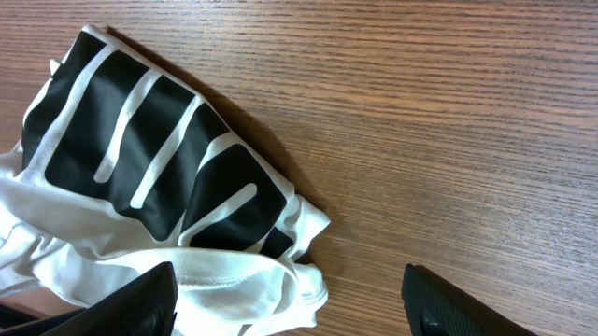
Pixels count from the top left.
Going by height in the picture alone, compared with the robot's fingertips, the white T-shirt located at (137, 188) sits higher.
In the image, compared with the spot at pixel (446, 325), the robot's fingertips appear higher.
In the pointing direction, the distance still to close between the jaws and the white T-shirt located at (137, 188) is 8.0 centimeters.
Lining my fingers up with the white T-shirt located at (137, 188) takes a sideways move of 9.1 centimeters left.
